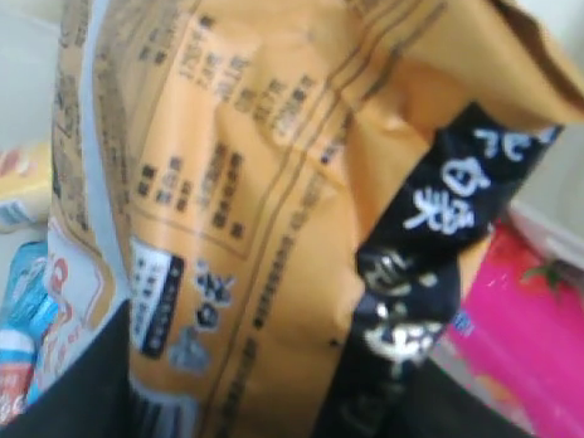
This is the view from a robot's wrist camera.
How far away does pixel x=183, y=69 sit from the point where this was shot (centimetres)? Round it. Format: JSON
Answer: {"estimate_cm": 7}
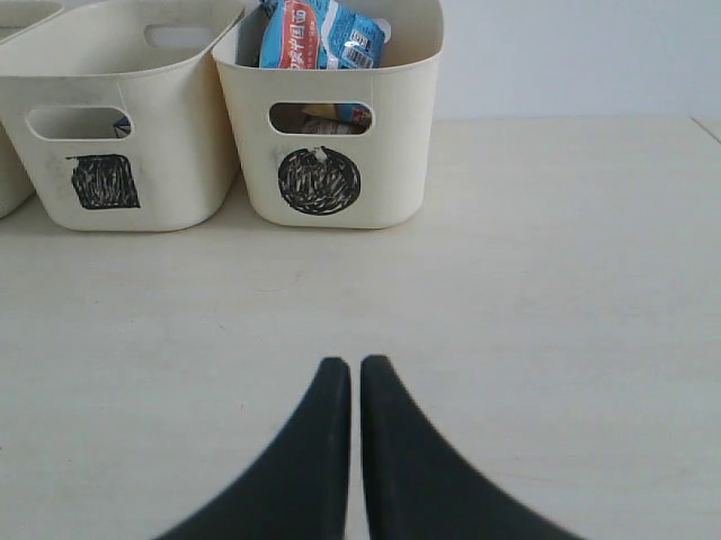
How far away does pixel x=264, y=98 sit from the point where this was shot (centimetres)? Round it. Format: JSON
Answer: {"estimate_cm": 40}
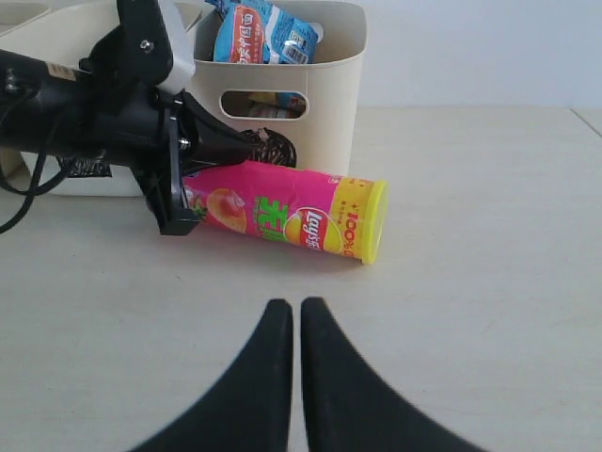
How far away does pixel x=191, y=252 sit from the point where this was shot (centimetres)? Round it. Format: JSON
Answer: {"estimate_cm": 41}
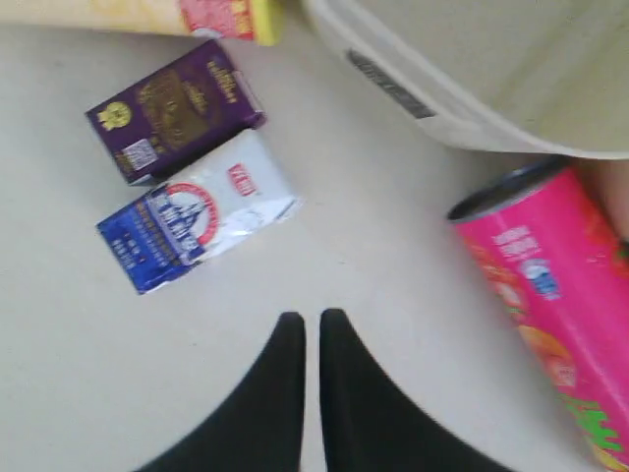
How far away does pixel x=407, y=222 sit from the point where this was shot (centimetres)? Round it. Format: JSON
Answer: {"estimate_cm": 30}
